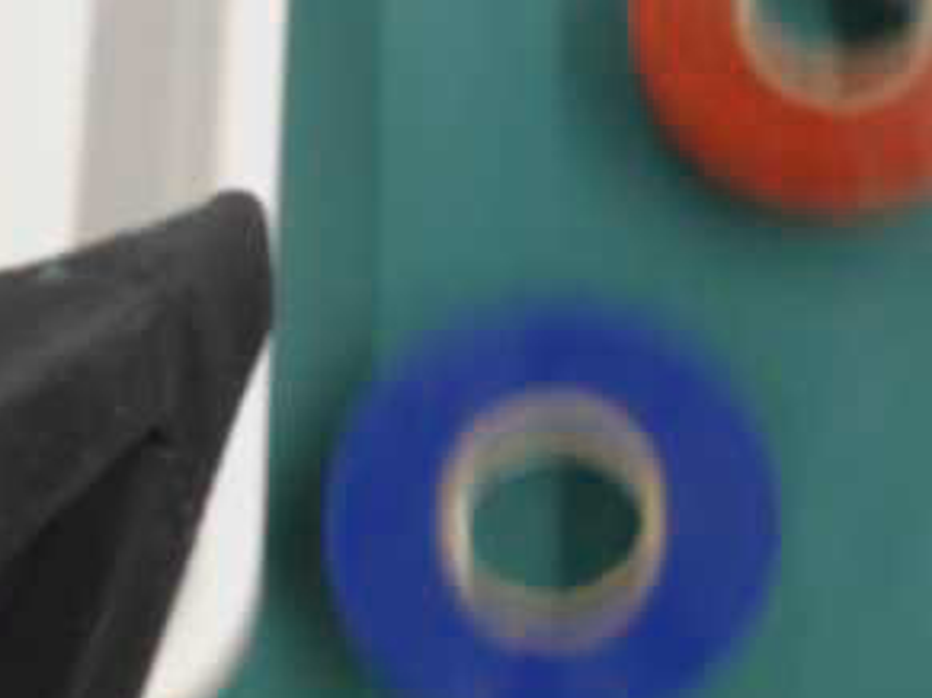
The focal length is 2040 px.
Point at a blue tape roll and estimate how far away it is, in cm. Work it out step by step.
Pixel: (475, 673)
Opposite edges: (328, 525), (776, 525)
Span in pixels = 776 - 328 = 448 px
Physical span ~ 7.3 cm
Depth = focal length * physical span / span in pixels = 2040 * 7.3 / 448 = 33.2 cm
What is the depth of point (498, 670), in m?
0.326
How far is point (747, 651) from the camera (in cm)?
34.8
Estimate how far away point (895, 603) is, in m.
0.351
